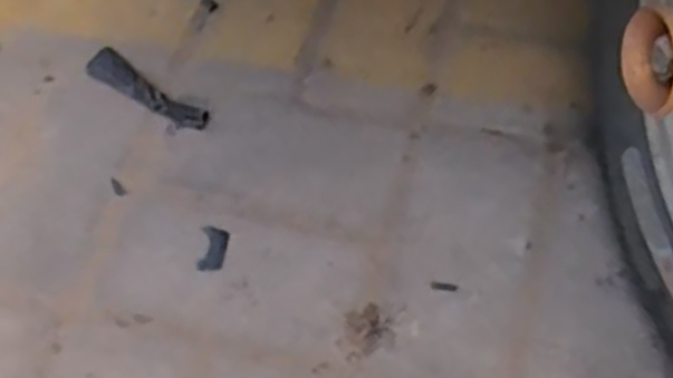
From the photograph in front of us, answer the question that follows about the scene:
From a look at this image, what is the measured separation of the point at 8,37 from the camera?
29.26 inches

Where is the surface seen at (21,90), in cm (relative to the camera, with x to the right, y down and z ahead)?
(-25.0, -7.8, 71.6)

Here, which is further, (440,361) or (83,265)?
(83,265)

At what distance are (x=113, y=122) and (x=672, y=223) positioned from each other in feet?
1.355

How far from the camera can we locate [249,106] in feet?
2.255

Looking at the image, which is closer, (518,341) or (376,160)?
(518,341)

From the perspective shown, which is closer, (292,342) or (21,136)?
(292,342)

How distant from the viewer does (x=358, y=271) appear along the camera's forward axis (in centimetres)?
60.8

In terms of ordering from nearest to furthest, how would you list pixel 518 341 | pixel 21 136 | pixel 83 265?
pixel 518 341
pixel 83 265
pixel 21 136

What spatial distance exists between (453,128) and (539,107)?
0.067 metres

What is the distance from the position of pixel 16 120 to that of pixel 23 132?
0.52 inches

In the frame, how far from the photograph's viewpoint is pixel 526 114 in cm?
65.8

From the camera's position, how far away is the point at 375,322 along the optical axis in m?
0.588

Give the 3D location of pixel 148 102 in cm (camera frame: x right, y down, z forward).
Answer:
(-14.4, -6.7, 68.9)

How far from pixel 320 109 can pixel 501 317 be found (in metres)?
0.216

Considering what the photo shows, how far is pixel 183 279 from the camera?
2.022ft

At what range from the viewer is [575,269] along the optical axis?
592 millimetres

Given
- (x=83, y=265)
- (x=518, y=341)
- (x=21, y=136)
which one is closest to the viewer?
(x=518, y=341)

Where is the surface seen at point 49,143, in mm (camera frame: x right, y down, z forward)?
(-219, -35, 687)

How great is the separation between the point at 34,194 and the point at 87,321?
117 millimetres

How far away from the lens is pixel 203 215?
0.639 metres

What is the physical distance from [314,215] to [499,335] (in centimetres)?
15.6

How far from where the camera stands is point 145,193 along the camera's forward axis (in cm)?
65.4
